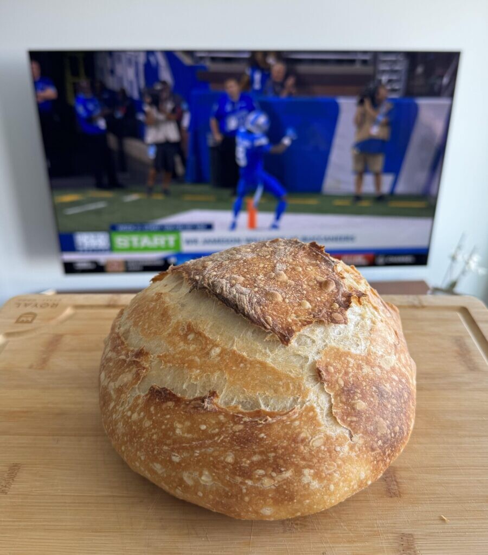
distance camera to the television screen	6 feet.
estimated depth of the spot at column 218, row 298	4 feet.
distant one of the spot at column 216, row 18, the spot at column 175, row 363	The spot at column 216, row 18.
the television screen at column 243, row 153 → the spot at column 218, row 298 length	3 feet.
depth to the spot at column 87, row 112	6 feet.
